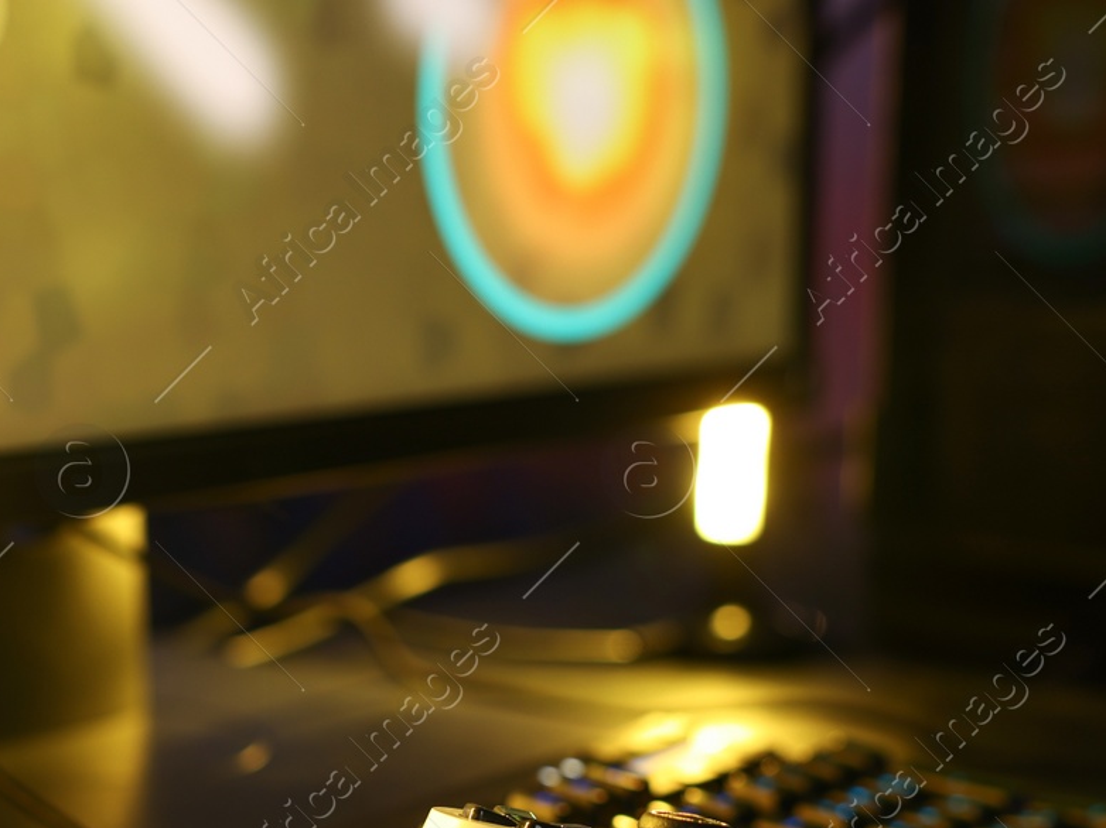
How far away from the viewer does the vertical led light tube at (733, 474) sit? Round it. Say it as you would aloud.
One hundred eighteen centimetres
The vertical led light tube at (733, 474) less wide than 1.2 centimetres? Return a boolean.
False
